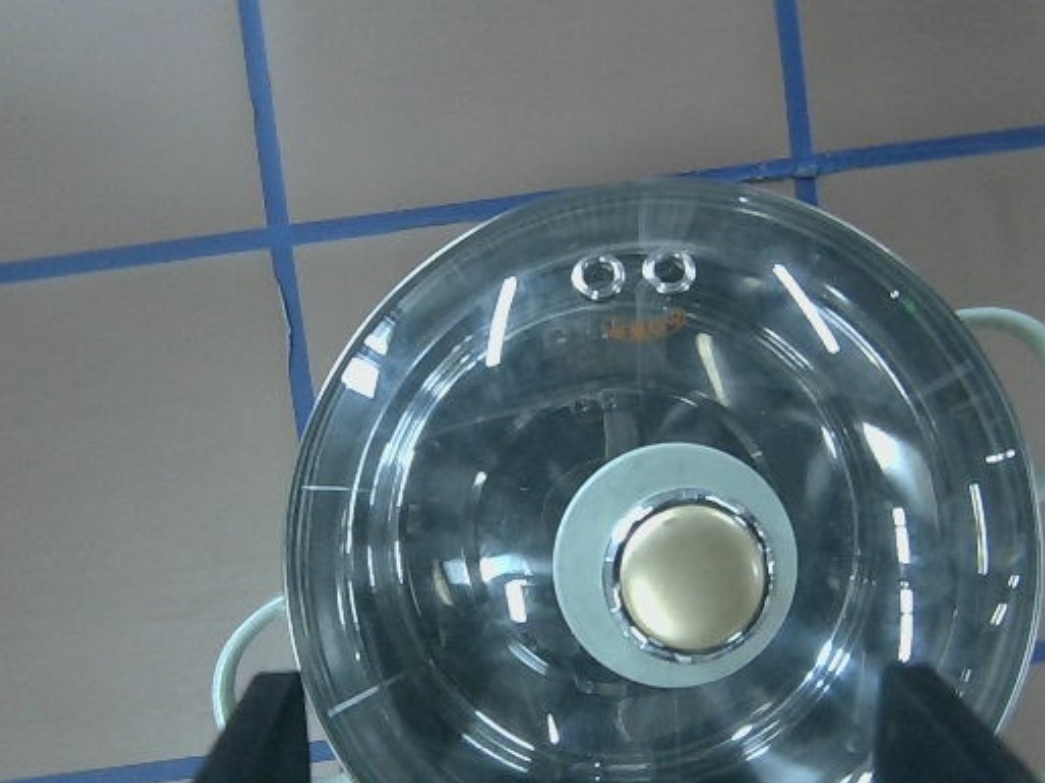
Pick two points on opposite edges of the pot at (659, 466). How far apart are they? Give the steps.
Real size ~ 24.1 cm
Opposite edges: (306, 438), (1022, 677)
Apparent size = sqrt((1022 - 306)**2 + (677 - 438)**2) = 755 px
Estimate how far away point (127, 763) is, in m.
0.442
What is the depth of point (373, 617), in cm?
31.8
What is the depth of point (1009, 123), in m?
0.439
